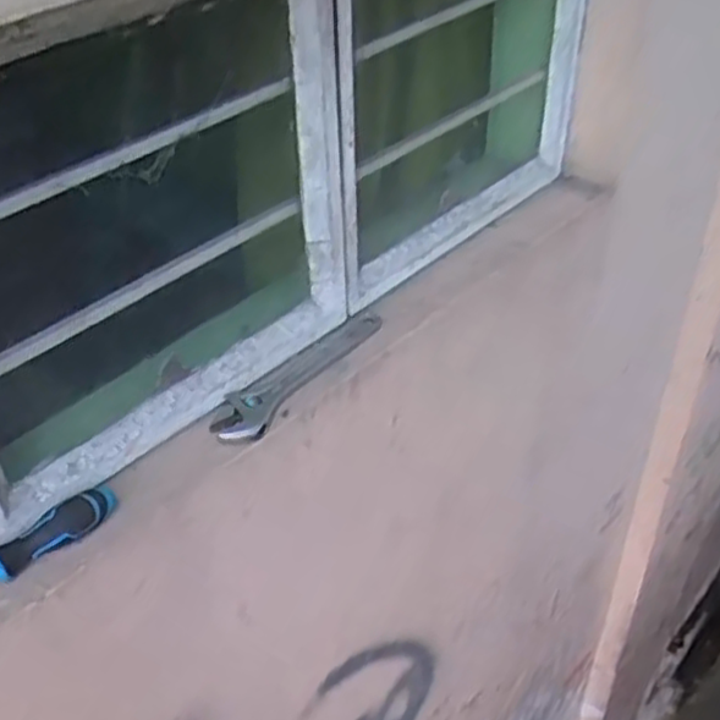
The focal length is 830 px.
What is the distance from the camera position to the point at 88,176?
639 millimetres

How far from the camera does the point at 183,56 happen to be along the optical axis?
2.207ft

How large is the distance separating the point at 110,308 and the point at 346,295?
0.961 feet

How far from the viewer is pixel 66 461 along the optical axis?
0.69 m

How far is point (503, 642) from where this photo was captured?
1.52 m

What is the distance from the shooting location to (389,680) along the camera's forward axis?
1.23m

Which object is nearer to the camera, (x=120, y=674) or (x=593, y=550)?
(x=120, y=674)

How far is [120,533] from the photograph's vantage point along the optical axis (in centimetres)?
67.9

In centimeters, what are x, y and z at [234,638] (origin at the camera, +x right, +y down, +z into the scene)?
(-13.2, 29.6, 84.9)

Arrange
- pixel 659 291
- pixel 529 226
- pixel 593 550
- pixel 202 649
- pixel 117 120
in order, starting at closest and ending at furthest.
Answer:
pixel 117 120, pixel 202 649, pixel 529 226, pixel 659 291, pixel 593 550

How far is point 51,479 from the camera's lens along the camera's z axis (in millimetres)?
683

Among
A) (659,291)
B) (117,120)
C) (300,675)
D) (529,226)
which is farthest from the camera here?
(659,291)

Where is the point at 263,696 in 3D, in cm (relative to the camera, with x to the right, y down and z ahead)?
(-11.3, 39.9, 94.5)

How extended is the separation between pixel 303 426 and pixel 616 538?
127.2 cm

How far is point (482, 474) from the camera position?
4.601 feet

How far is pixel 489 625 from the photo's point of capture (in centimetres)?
143.1

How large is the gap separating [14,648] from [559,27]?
917 millimetres

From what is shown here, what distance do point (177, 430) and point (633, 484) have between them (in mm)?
1283

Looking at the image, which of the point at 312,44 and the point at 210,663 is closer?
the point at 312,44

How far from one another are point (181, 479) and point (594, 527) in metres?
1.25

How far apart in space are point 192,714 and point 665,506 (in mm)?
1393

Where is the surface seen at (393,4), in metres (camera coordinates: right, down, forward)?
(0.033, -0.397, 1.010)

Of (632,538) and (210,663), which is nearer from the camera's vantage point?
(210,663)
